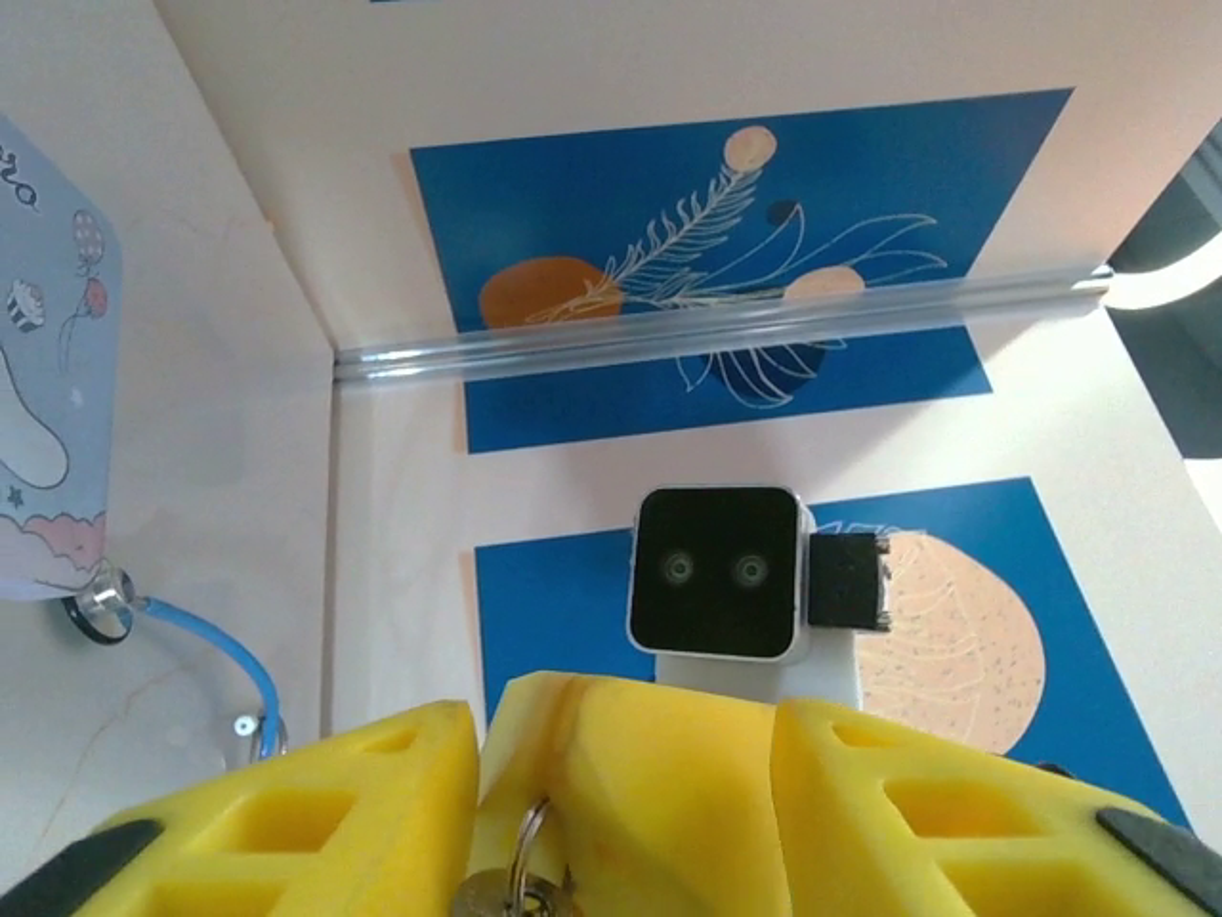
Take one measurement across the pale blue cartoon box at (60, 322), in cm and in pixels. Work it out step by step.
Real size ≈ 12.9 cm
Endpoints: (60, 172), (60, 593)
Apparent size = 593 - 172 = 421 px
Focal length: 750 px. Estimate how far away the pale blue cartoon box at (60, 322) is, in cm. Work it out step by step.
Depth = focal length · real size / apparent size = 750 · 12.9 / 421 = 23.0 cm
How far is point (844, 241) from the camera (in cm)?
83.8
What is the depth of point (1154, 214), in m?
0.918
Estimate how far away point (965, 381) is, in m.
0.898
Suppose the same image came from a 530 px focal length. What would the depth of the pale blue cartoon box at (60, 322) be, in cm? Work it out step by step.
Depth = focal length · real size / apparent size = 530 · 12.9 / 421 = 16.2 cm
